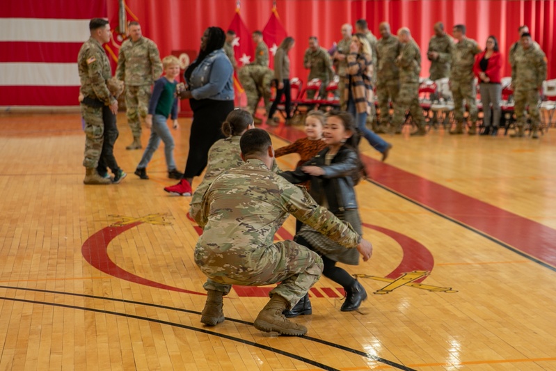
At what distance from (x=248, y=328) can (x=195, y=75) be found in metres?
3.43

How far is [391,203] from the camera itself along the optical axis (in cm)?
722

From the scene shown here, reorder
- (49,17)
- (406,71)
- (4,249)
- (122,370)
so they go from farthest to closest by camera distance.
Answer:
(49,17)
(406,71)
(4,249)
(122,370)

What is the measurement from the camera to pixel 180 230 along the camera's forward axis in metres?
6.04

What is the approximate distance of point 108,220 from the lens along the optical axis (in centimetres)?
634

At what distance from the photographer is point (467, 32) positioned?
1852 centimetres

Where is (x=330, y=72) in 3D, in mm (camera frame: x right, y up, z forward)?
(1054, 2246, 14547)

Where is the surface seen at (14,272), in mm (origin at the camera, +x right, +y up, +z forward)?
(-1750, -577, 4844)

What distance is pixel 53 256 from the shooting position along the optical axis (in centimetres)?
525

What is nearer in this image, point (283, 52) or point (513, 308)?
point (513, 308)

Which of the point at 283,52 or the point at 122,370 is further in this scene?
the point at 283,52

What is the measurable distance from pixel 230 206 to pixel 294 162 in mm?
6397

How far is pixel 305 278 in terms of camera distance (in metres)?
3.75

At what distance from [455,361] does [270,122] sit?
35.0 feet

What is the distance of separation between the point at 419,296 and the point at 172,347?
161 centimetres

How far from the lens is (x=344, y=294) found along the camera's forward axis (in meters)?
4.53

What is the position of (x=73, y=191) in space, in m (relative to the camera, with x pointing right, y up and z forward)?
(-2.16, -0.06, 7.71)

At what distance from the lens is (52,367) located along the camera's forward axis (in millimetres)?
3340

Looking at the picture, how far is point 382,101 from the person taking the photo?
13.0 meters

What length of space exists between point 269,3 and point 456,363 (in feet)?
48.6

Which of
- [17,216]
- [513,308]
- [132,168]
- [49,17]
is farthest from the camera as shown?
[49,17]

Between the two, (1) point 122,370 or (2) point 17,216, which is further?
(2) point 17,216

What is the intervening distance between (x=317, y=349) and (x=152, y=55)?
7.26 metres
